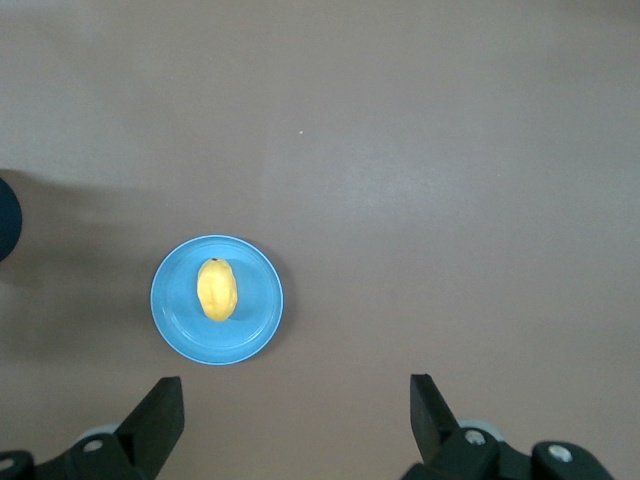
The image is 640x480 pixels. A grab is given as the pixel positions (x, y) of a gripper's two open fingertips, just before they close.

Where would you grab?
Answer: [[193, 299], [248, 280]]

